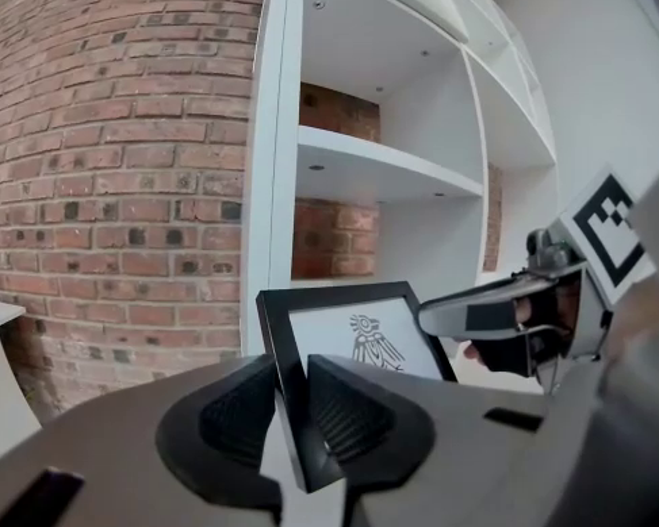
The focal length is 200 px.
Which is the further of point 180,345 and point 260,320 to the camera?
point 180,345

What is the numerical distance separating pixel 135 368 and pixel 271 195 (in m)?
0.571

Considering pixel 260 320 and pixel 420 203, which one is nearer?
pixel 260 320

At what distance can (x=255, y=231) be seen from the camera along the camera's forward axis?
13.2cm

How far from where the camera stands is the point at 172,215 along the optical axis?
33.6 cm

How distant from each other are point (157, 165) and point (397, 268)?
1.748 feet

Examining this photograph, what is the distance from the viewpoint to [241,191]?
0.392m

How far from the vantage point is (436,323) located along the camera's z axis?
0.511 feet

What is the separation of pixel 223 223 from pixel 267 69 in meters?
0.336

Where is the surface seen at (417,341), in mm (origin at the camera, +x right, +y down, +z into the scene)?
(70, 60, 155)

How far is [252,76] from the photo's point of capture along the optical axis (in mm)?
348

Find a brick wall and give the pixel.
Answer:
(88, 154)

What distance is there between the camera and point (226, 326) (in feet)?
1.400

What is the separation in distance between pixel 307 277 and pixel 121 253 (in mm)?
434

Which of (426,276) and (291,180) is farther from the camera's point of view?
(426,276)

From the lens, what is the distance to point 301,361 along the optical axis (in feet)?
0.366

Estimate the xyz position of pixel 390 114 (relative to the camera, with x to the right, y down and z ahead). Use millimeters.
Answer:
(143, -316, 382)

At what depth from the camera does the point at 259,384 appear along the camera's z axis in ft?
0.278
